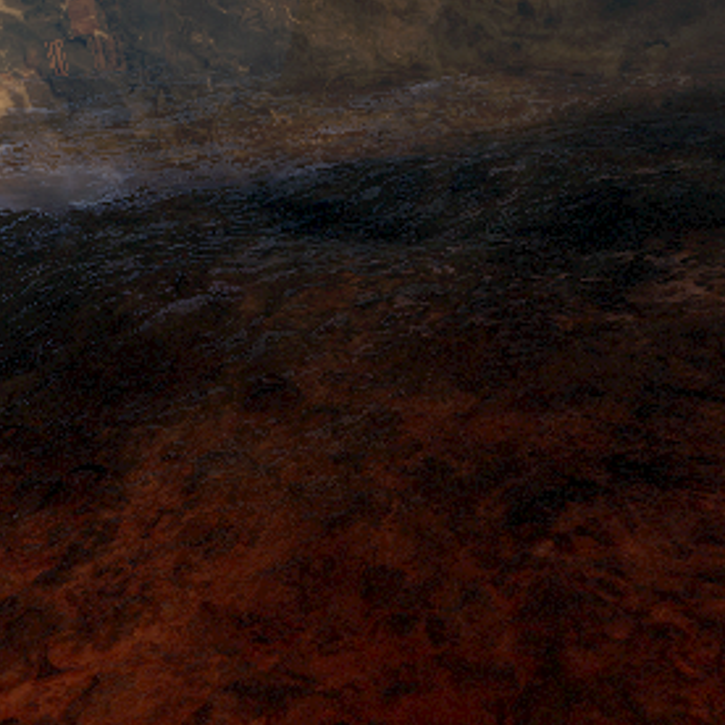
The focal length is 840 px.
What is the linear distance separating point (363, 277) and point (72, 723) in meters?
1.63

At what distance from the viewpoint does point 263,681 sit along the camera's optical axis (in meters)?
1.23

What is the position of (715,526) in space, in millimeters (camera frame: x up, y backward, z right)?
(-274, -1475, 589)

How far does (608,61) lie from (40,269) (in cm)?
611

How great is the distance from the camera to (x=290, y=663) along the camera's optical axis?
1263 mm

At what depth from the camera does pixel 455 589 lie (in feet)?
4.48

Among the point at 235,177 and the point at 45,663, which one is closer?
the point at 45,663

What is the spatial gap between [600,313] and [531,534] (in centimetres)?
92

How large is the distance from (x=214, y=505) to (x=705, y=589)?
867 mm

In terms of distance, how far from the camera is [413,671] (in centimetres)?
124

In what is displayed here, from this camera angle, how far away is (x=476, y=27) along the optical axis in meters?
7.73

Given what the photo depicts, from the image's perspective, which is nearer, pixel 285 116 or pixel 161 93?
pixel 285 116

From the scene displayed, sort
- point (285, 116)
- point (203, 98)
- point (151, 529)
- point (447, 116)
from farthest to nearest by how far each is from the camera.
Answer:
point (203, 98) → point (285, 116) → point (447, 116) → point (151, 529)

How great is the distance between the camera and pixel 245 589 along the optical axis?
1.42 m

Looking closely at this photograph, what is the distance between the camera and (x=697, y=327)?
2.08 metres

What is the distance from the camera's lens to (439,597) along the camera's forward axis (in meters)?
1.36

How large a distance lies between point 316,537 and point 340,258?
1449mm

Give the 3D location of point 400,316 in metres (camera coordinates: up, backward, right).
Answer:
(0.13, -2.31, 0.10)

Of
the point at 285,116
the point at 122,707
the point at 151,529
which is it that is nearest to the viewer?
the point at 122,707

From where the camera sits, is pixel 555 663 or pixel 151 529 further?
pixel 151 529

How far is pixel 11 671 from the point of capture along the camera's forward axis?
1294 millimetres

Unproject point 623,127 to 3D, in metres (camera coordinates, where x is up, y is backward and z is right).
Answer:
(1.33, -4.80, 1.44)

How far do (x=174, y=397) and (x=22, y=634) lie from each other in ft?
2.59
